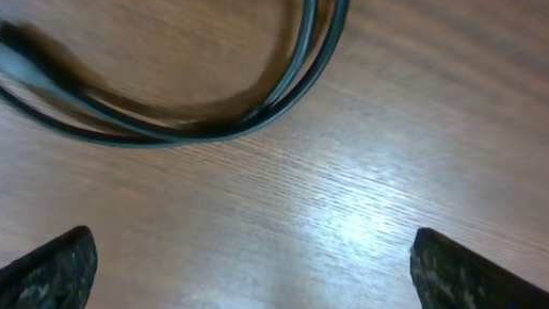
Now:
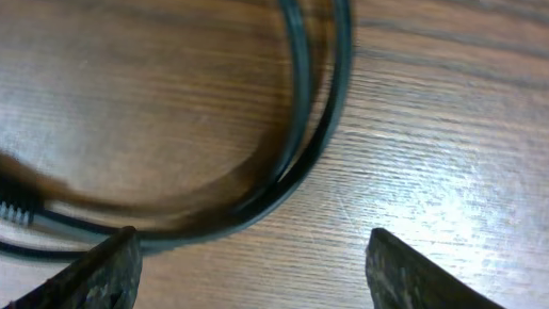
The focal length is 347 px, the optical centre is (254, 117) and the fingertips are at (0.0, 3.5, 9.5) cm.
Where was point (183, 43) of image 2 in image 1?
out of view
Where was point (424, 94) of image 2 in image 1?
[384, 69]
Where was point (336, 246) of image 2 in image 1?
[296, 168]
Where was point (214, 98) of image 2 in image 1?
[237, 37]
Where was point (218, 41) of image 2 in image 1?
out of view
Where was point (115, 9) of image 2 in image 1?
out of view
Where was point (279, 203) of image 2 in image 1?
[263, 126]
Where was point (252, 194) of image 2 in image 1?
[245, 115]
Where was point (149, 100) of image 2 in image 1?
[188, 28]
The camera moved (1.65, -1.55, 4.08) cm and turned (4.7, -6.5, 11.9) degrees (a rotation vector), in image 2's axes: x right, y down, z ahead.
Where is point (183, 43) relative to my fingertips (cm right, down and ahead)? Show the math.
Same point in image 1: out of view, so can't triangulate
Depth ~ 10.8 cm
Right of the camera = (x - centre x) * depth / focal length = (183 - 254) * 10.8 / 347 = -2.2 cm
Down from the camera = (y - centre y) * depth / focal length = (43 - 117) * 10.8 / 347 = -2.3 cm
From the fingertips = (right, down, depth) - fingertips = (-2.2, -2.3, 10.8) - (0.0, 3.5, 9.5) = (-2.2, -5.8, 1.3) cm
Would closing now pinch that exact spot? no
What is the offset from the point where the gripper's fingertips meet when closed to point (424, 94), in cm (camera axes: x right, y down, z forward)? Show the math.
Same point in image 1: (384, 69)
Lens distortion: small
Without the rotation = (384, 69) rotated by (-4.7, 6.5, -11.9) degrees = (419, 65)
Parallax in y = 65 - 94 = -29 px
Pixels from centre = 65 - 117 = -52 px
Depth = (focal length * move down - pixels from centre * move ahead) / parallax = (347 * (-1.55) - (-52) * 4.08) / (-29) = (-537.85 - (-212.16)) / (-29) = -325.69 / (-29) = 11.2 cm
Right of the camera = (x - centre x) * depth / focal length = (424 - 254) * 11.2 / 347 = 5.5 cm
Down from the camera = (y - centre y) * depth / focal length = (94 - 117) * 11.2 / 347 = -0.7 cm
From the fingertips = (right, down, depth) - fingertips = (5.5, -0.7, 11.2) - (0.0, 3.5, 9.5) = (5.5, -4.2, 1.7) cm
Would closing now pinch that exact spot? no
